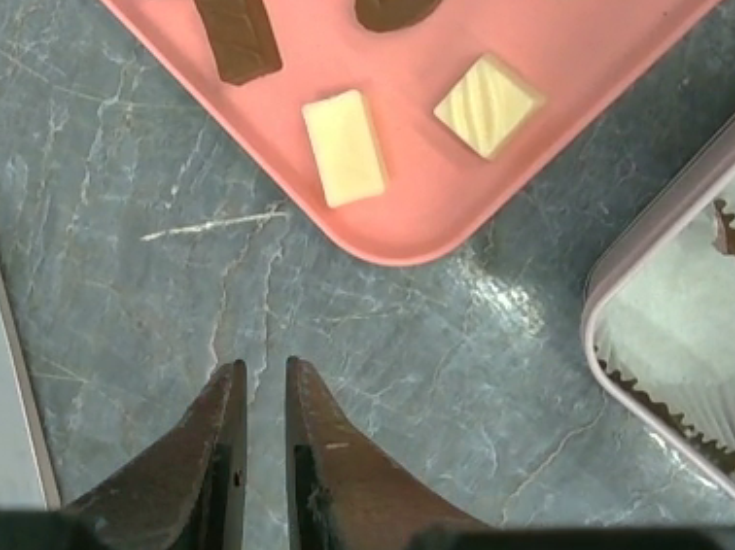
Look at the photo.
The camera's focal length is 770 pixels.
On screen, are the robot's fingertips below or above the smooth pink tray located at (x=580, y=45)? Below.
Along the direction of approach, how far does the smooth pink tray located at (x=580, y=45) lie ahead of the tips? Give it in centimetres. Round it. About 13cm.
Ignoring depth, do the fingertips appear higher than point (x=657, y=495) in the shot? Yes.
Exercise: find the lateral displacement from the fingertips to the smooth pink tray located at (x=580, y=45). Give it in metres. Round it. 0.10m right.
